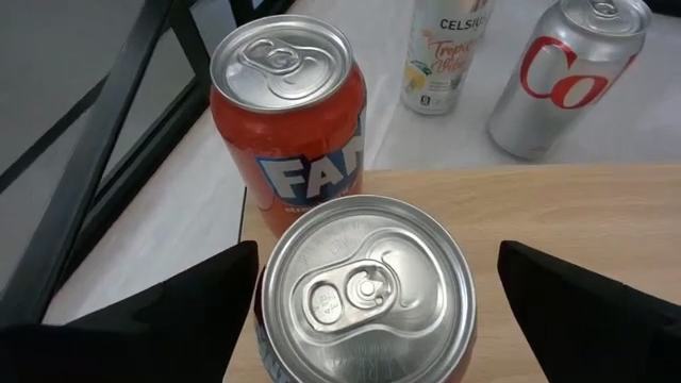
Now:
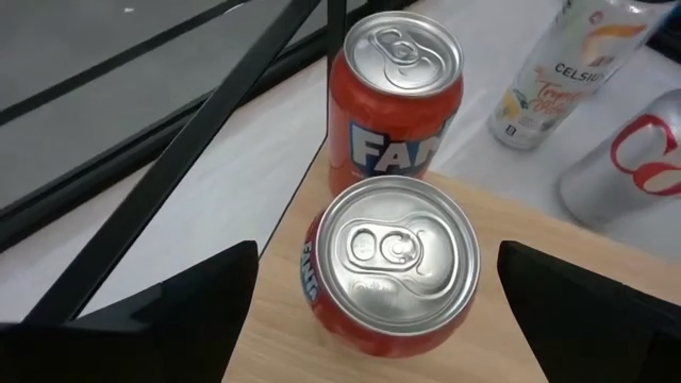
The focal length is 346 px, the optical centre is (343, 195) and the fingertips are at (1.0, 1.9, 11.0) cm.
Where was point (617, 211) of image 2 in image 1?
[549, 136]
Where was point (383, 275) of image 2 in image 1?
[364, 329]
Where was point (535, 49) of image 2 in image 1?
[415, 15]
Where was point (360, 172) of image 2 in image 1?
[294, 206]
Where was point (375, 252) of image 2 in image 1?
[343, 305]
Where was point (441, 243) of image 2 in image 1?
[413, 256]
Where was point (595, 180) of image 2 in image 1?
[519, 115]
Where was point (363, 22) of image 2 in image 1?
[223, 45]
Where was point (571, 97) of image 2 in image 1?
[466, 47]
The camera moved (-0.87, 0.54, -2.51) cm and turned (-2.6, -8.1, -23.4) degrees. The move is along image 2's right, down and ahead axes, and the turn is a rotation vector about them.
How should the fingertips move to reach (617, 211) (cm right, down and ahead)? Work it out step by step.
Same point in image 1: (549, 136)
Lens distortion: small
Without the rotation = (549, 136) rotated by (2.6, 8.1, 23.4) degrees = (633, 220)
Parallax in x = 633 - 617 = 16 px
Pixels from centre = 633 - 343 = 290 px
Depth = (focal length * move right - pixels from centre * move ahead) / parallax = (346 * (-0.87) - 290 * (-2.51)) / 16 = (-301.02 - (-727.9)) / 16 = 426.88 / 16 = 26.7 cm
Right of the camera ≈ 21.5 cm
Down from the camera ≈ 1.3 cm
Offset = (right, down, depth) - fingertips = (21.5, 1.3, 26.7) - (1.0, 1.9, 11.0) = (20.5, -0.6, 15.7) cm
Is that point where the fingertips would close? no
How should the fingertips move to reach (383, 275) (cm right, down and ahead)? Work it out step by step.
Same point in image 1: (364, 329)
Lens distortion: small
Without the rotation = (364, 329) rotated by (2.6, 8.1, 23.4) degrees = (360, 320)
Parallax in y = 320 - 275 = 45 px
Pixels from centre = 320 - 195 = 125 px
Depth = (focal length * move down - pixels from centre * move ahead) / parallax = (346 * 0.54 - 125 * (-2.51)) / 45 = (186.84 - (-313.75)) / 45 = 500.59 / 45 = 11.1 cm
Right of the camera = (x - centre x) * depth / focal length = (383 - 343) * 11.1 / 346 = 1.3 cm
Down from the camera = (y - centre y) * depth / focal length = (275 - 195) * 11.1 / 346 = 2.6 cm
Offset = (right, down, depth) - fingertips = (1.3, 2.6, 11.1) - (1.0, 1.9, 11.0) = (0.3, 0.7, 0.1) cm
Is that point where the fingertips would close? yes
